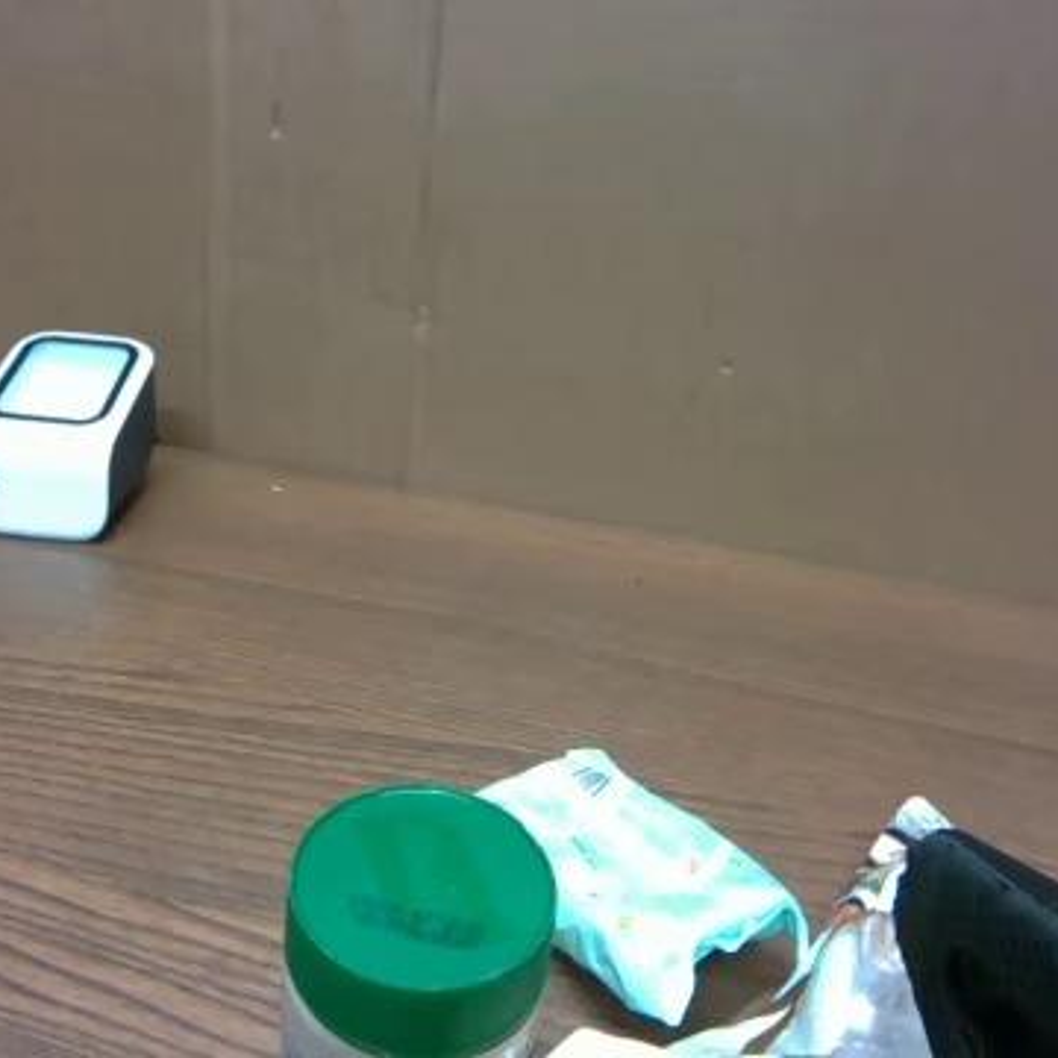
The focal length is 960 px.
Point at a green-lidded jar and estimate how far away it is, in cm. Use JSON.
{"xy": [418, 897], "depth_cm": 22.3}
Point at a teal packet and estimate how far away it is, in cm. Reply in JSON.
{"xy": [668, 897], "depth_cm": 30.3}
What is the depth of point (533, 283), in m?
0.58
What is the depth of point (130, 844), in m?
0.34
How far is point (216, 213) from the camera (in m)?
0.62
